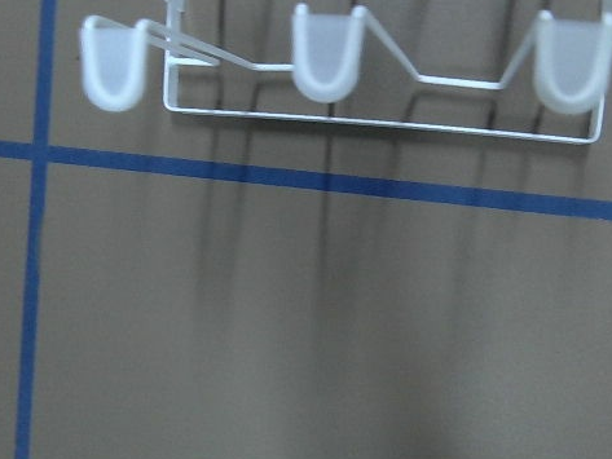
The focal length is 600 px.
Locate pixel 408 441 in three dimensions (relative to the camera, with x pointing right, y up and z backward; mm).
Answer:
(57, -118, -335)

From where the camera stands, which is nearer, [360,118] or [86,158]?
[360,118]

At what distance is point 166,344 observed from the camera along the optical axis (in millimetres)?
358

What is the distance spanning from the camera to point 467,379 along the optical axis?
0.325m

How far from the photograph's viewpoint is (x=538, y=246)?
0.311 m

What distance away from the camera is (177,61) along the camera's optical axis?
0.334m

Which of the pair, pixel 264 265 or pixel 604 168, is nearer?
pixel 604 168

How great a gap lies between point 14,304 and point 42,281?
24mm

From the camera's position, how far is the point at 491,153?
31.1cm

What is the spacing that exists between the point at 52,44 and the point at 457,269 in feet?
0.872

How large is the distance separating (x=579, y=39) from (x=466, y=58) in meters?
0.159

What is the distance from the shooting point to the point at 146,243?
354 mm

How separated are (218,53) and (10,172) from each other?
0.147 m

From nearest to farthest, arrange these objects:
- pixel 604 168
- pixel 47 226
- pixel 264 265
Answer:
1. pixel 604 168
2. pixel 264 265
3. pixel 47 226

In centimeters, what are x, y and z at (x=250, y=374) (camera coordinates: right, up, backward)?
(-3.2, -8.3, -35.0)

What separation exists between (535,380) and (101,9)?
31.8cm

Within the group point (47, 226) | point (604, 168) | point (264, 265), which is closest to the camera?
point (604, 168)

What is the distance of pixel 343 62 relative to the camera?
0.165 m

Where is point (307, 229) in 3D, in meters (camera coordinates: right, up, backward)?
(0.001, 0.000, -0.335)

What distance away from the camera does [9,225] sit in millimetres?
370

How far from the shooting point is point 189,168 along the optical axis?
13.55 inches

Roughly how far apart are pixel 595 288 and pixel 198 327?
0.220 m

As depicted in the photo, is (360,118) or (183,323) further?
(183,323)
